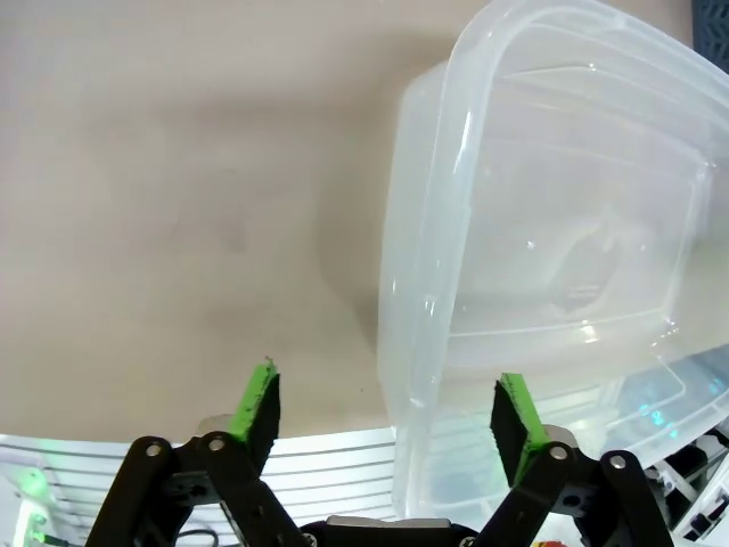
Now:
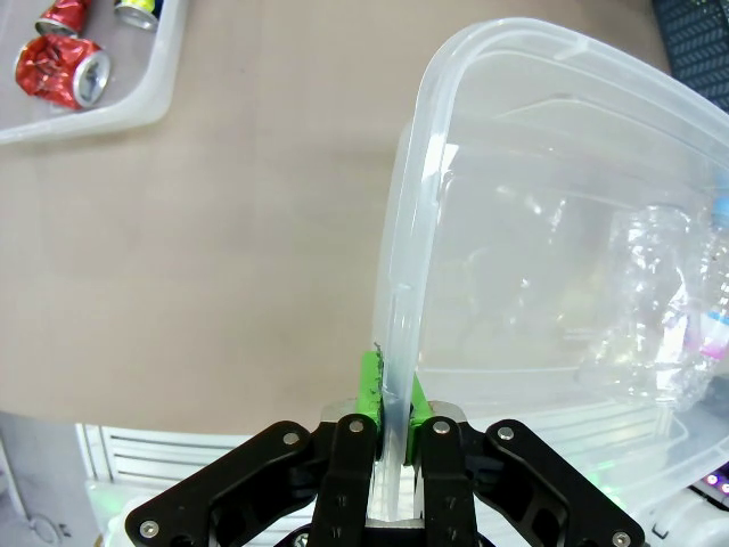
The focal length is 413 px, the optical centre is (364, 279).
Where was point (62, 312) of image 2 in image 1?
out of view
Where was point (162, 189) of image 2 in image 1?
out of view
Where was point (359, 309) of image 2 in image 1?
[14, 256]
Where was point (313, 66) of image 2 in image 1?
out of view
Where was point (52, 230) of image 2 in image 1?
out of view
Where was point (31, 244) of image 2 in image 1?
out of view
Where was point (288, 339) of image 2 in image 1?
out of view
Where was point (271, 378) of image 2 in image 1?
out of view
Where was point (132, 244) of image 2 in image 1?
out of view
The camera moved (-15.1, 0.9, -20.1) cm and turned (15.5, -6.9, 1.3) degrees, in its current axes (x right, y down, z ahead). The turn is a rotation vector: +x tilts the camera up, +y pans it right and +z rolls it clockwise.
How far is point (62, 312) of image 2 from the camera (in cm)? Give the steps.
Same point in image 1: out of view, so can't triangulate
Estimated depth ≈ 32.9 cm
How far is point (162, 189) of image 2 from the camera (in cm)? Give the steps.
Same point in image 1: out of view, so can't triangulate
Estimated depth ≈ 33.3 cm
